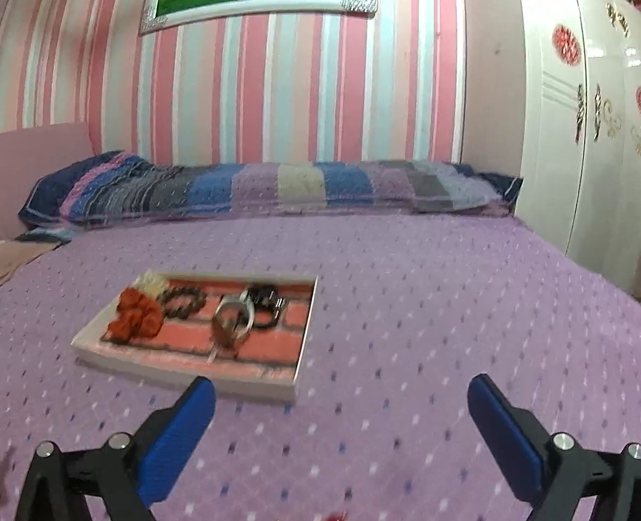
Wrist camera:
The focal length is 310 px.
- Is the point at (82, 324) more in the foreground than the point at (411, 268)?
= Yes.
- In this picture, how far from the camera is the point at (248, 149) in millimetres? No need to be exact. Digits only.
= 1594
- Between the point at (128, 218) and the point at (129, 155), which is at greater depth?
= point at (129, 155)
